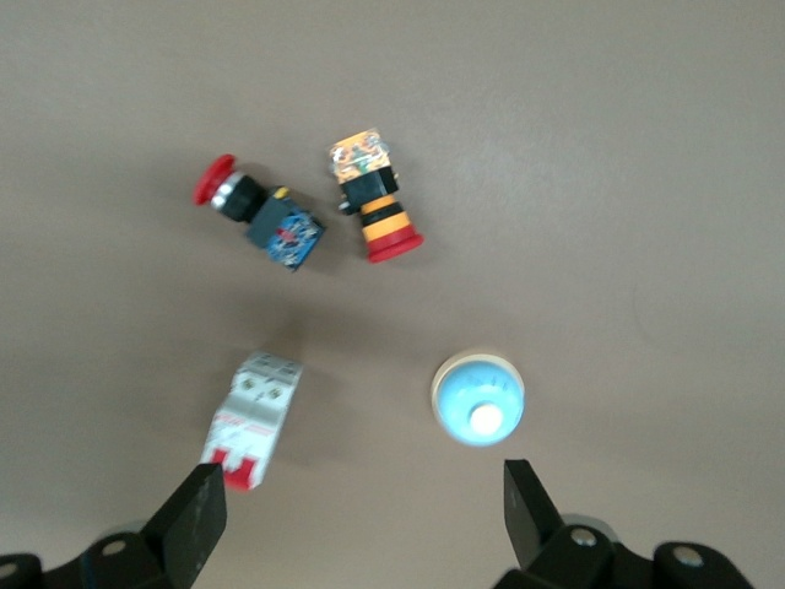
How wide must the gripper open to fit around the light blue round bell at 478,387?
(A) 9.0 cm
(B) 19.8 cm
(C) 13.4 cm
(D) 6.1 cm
D
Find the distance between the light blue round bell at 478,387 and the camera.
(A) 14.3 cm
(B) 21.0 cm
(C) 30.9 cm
C
